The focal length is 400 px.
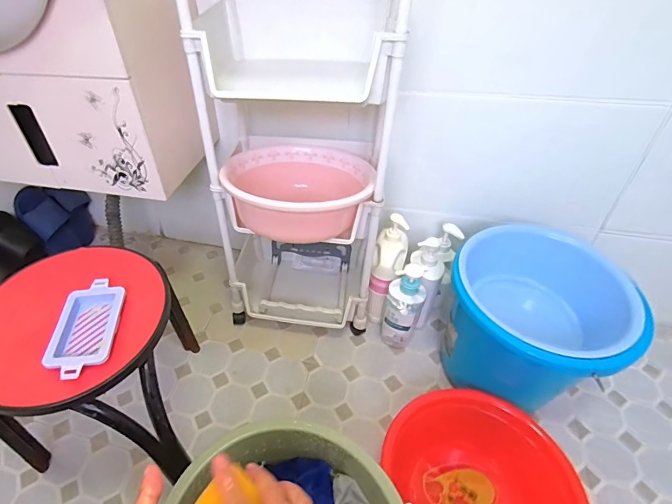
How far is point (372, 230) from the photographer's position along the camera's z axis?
2.679 ft

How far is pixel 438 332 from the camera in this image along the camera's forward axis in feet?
3.573

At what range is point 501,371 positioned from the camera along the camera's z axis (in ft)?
2.803

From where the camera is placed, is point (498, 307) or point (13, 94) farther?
point (498, 307)

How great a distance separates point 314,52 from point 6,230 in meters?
0.902

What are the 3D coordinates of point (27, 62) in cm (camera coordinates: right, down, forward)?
(-54.4, -33.4, 65.6)

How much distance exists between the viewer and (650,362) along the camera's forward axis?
105.4 centimetres

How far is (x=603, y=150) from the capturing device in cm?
88.6

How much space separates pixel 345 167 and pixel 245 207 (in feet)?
0.799

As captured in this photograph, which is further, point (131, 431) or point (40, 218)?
point (40, 218)

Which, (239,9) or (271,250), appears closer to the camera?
(239,9)

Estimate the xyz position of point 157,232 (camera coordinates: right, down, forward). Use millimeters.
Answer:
(-590, -63, 1268)

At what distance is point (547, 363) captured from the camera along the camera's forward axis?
737 mm

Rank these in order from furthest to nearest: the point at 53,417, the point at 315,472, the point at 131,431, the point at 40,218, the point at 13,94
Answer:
the point at 40,218 → the point at 53,417 → the point at 13,94 → the point at 315,472 → the point at 131,431

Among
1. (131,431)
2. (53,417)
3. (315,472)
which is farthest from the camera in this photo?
(53,417)

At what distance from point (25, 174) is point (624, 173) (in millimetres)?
1277

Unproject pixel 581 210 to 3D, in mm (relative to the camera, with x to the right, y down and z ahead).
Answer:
(543, -93, 976)

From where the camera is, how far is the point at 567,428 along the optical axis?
93.0 cm

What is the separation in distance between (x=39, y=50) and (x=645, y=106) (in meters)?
1.081

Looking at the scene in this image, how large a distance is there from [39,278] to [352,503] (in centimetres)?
59.4

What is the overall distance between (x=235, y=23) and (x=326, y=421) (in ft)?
2.743

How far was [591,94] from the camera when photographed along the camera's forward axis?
83.0cm

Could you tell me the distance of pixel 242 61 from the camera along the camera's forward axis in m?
0.774
